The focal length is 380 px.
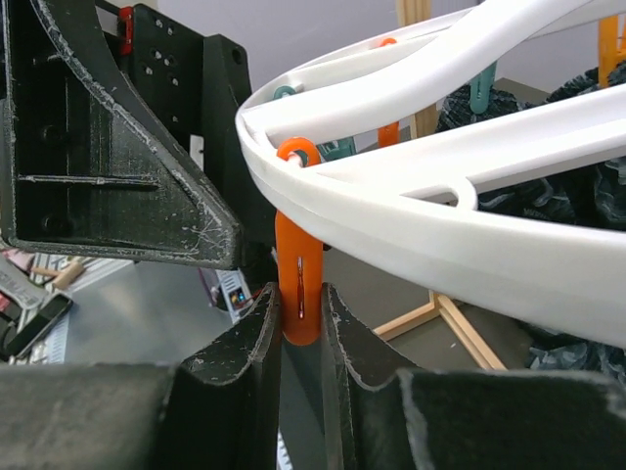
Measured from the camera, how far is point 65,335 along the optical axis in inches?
31.41

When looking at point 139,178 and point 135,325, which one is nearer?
point 139,178

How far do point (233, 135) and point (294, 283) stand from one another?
9.3 centimetres

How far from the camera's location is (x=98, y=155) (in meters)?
0.124

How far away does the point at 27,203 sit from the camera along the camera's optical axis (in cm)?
12.2

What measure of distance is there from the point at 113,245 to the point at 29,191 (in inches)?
1.29

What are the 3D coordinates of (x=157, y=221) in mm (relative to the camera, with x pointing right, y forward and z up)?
(-47, 115, 5)

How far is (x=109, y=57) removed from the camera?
12.3 centimetres

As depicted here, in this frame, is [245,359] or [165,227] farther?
[165,227]

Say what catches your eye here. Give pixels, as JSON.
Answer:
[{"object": "white plastic ring hanger", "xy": [421, 225]}]

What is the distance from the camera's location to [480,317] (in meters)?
0.561

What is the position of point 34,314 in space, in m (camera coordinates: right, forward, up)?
(-0.631, 0.859, -0.174)

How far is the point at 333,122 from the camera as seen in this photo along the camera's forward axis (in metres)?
0.117

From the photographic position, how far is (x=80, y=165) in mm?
128

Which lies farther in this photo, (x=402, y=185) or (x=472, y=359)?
(x=472, y=359)

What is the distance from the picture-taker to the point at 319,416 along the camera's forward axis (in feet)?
1.725

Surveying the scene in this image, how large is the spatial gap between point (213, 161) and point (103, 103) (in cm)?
7.5

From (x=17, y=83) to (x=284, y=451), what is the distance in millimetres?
514
